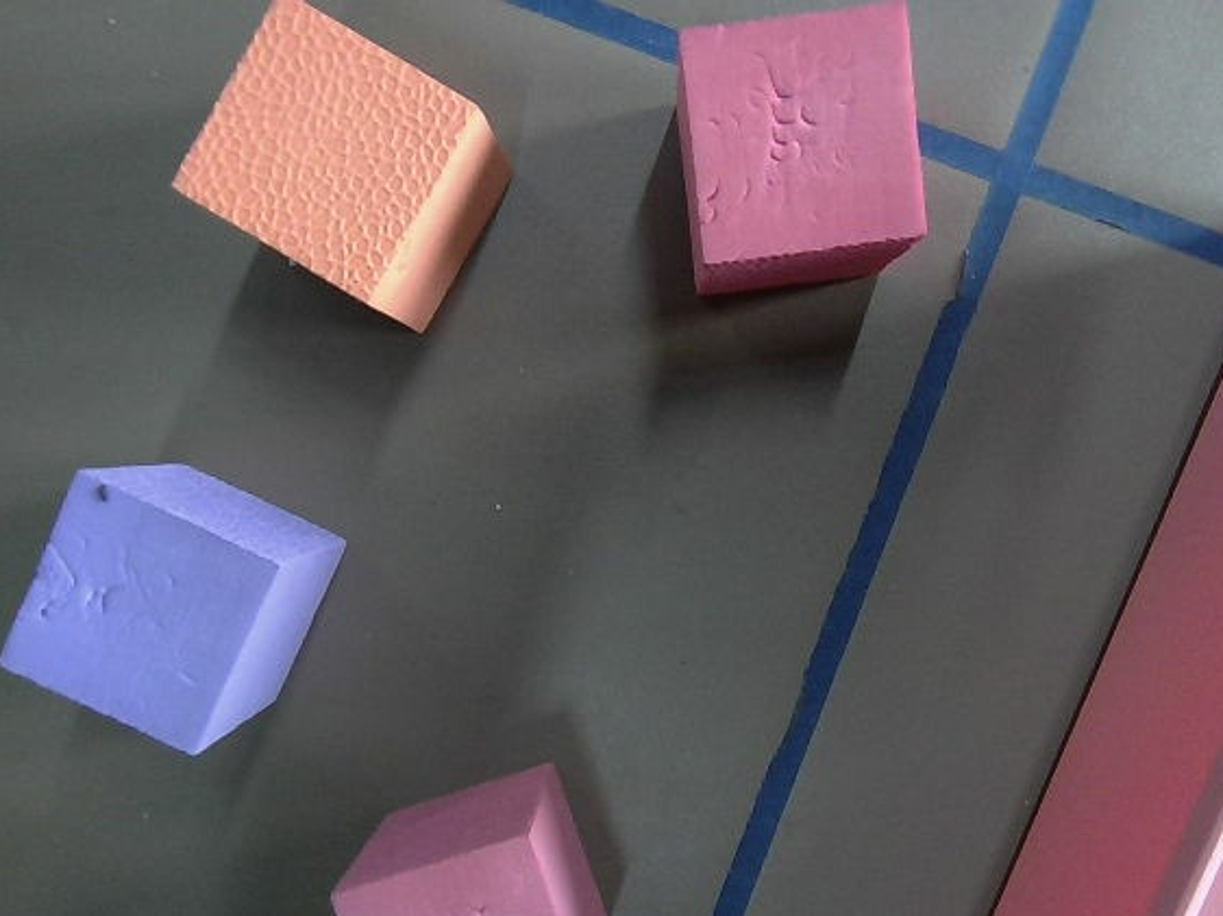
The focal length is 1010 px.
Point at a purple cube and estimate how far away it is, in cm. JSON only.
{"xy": [177, 588], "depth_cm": 27.4}
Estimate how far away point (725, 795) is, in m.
0.34
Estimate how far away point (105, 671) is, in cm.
27.5
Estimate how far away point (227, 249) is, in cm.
32.4
